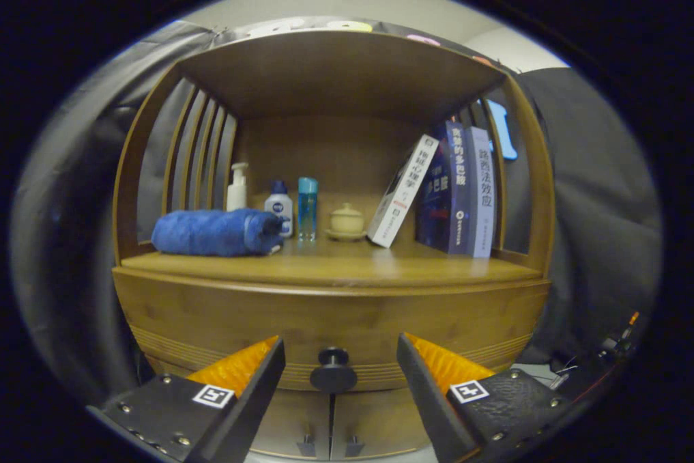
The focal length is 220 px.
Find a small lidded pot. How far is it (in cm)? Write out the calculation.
Pixel: (347, 220)
Edges: (329, 221), (364, 221)
Size in the image = 364 - 329 = 35 px
Physical size: about 7.0 cm
Distance = focal length * physical size / size in the image = 220 * 7.0 / 35 = 44.0 cm
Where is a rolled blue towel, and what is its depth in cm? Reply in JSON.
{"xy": [215, 232], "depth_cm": 22.9}
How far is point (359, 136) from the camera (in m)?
0.489
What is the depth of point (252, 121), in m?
0.462
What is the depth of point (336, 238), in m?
0.444
